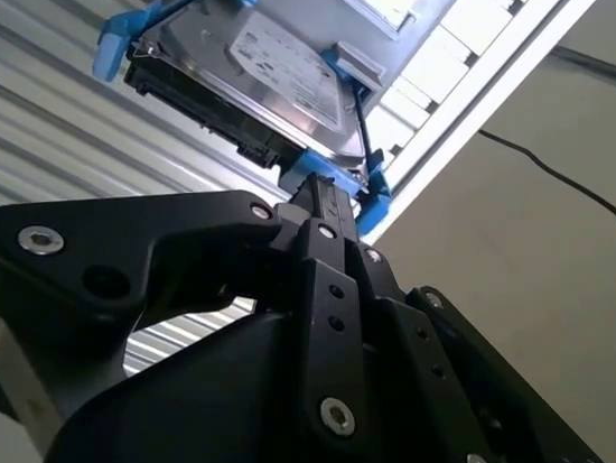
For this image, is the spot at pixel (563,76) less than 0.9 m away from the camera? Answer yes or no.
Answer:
no
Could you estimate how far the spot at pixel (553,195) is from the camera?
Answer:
131.0 cm
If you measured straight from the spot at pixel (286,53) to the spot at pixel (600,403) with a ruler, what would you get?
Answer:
228.2 cm
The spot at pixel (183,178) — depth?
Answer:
34.8 cm
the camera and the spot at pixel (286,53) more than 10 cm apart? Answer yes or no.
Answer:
yes
